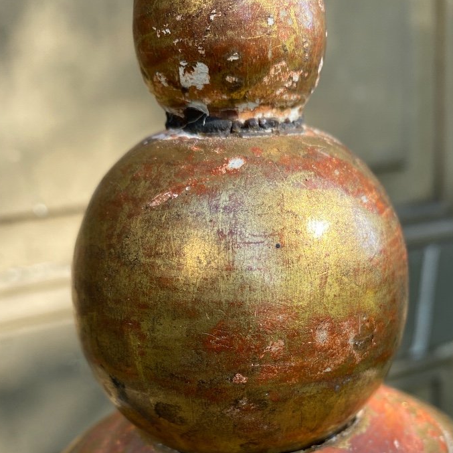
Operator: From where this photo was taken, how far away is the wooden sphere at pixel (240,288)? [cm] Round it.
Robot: 29 centimeters
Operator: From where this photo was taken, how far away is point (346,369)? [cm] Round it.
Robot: 31 centimeters
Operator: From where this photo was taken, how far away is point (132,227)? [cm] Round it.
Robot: 30 centimeters
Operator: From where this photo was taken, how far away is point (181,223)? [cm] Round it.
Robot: 29 centimeters
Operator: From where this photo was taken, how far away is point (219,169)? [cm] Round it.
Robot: 30 centimeters
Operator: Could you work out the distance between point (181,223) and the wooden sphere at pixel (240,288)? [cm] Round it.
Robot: 3 centimeters
